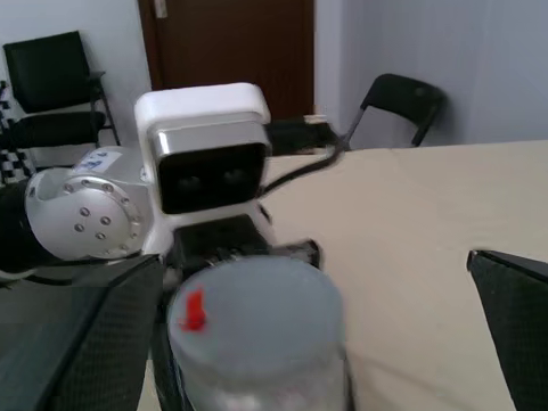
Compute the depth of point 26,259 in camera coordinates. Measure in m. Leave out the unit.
0.273
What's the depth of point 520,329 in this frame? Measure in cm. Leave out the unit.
8.0
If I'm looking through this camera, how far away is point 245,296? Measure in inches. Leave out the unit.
4.7
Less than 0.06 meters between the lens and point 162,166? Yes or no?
no
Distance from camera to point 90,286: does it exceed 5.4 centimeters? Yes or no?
yes
